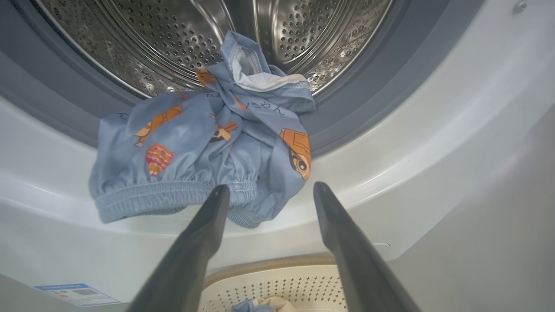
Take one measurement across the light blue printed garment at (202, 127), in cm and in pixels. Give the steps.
Real span ≈ 16.0 cm
Edge pixels: (99, 124), (306, 132)
Span in the image = sqrt((306 - 99)^2 + (132 - 124)^2) = 207 px
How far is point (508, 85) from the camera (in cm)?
16.7
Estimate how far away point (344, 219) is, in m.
0.080
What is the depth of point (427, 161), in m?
0.213
